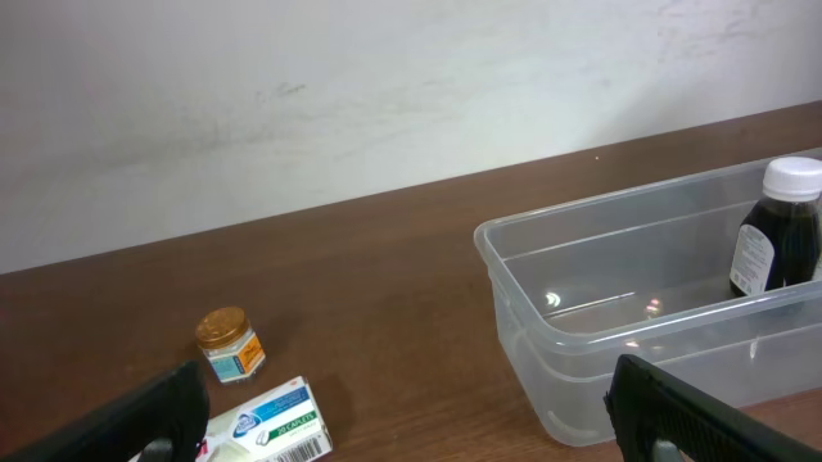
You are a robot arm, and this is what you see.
Imagine someone sliding the container at (609,263) over to the jar. Right or left, in the image? Left
With the jar as the goal, is the required motion of the white cap at (791,184) to the left or to the right in the image? Left
is the container at (609,263) down or up from the white cap at (791,184) in the photo? one word answer Down
Toward the jar in the image: is the white cap at (791,184) moved up or down? Down
